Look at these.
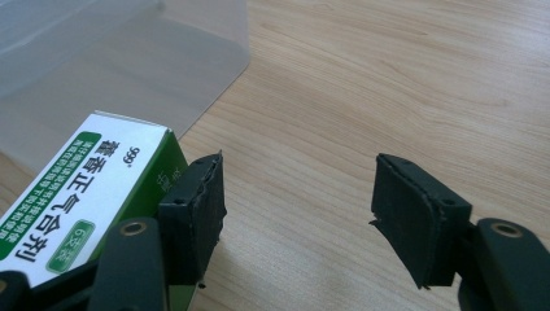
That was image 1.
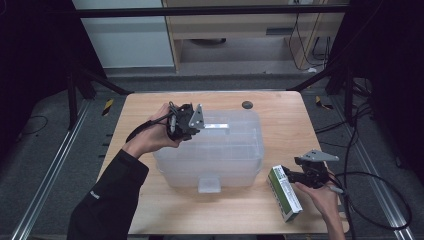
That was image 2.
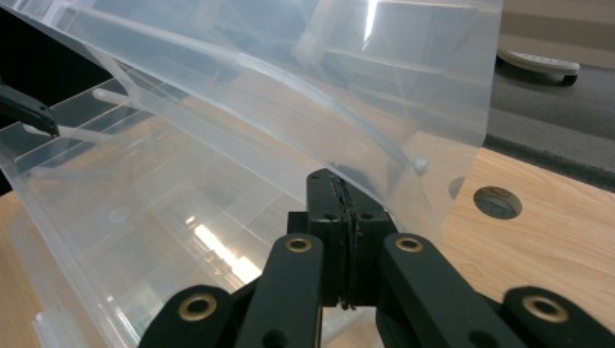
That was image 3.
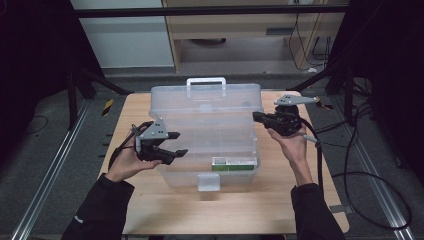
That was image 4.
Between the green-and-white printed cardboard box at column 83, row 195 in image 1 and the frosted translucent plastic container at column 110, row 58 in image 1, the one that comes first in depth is the green-and-white printed cardboard box.
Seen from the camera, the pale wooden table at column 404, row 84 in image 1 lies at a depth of twenty-two centimetres.
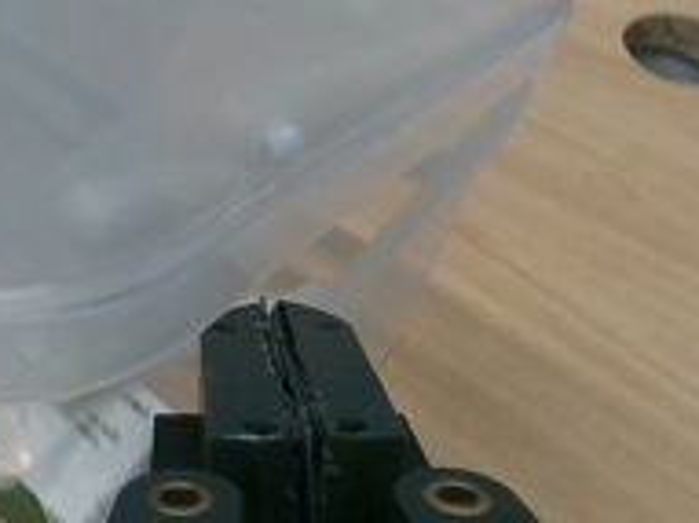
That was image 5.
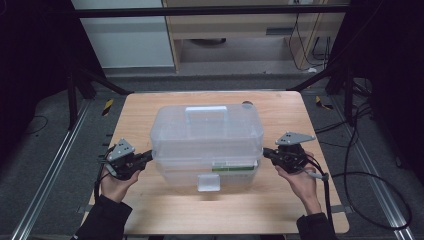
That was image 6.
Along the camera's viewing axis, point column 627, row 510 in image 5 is twenty-four centimetres out.
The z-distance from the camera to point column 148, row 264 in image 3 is thirty-four centimetres.
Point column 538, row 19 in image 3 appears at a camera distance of one hundred seven centimetres.
